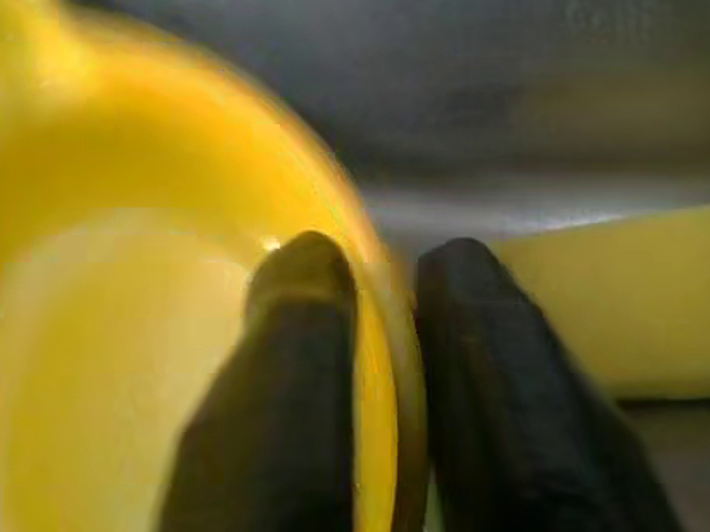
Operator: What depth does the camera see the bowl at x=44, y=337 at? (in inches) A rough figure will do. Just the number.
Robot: 6
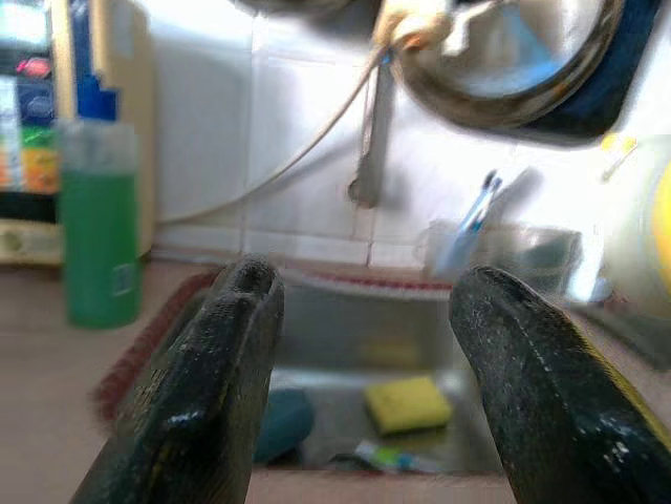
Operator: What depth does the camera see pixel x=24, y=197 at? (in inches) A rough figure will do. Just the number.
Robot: 16
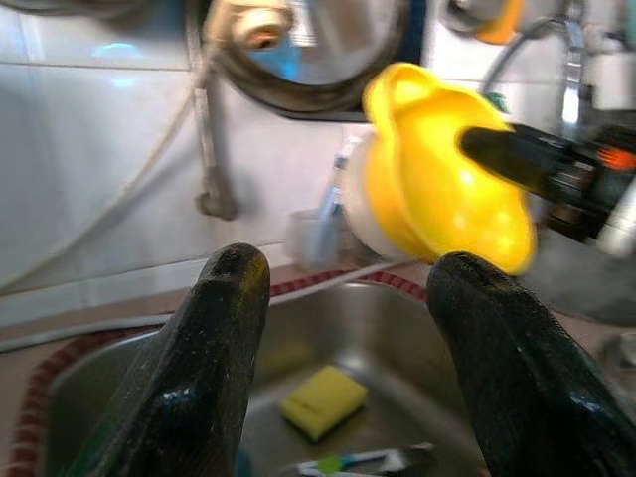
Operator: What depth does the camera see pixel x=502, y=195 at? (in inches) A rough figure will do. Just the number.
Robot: 10
